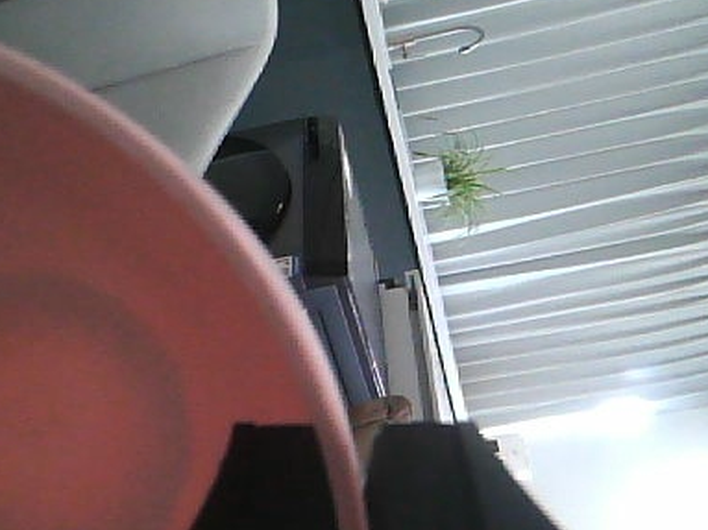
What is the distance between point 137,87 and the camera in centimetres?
102.9

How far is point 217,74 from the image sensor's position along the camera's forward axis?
1031 millimetres

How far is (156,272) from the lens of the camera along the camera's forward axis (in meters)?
0.143

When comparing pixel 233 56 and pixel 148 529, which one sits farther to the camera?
pixel 233 56

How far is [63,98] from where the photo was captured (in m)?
0.109

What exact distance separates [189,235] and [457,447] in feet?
0.173

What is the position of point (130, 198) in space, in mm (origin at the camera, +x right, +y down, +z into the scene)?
(-33, -10, 134)

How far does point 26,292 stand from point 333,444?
0.075 metres

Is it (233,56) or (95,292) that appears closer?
(95,292)

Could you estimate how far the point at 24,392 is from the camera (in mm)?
157

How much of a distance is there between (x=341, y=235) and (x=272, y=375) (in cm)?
171.3

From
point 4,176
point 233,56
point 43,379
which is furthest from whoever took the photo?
point 233,56

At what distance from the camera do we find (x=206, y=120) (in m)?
1.008

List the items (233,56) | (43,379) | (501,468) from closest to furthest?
(501,468), (43,379), (233,56)

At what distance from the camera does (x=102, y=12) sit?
3.269 ft

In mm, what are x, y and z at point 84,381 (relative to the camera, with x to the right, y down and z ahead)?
(-46, 20, 156)

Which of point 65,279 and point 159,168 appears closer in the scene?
point 159,168

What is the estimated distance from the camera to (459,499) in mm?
96

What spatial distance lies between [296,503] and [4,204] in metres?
0.075

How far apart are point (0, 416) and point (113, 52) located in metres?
0.920

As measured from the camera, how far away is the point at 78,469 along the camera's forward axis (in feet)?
0.520

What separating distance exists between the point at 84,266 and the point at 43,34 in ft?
3.050

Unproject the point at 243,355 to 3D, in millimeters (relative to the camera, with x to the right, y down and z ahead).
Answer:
(-17, 14, 143)
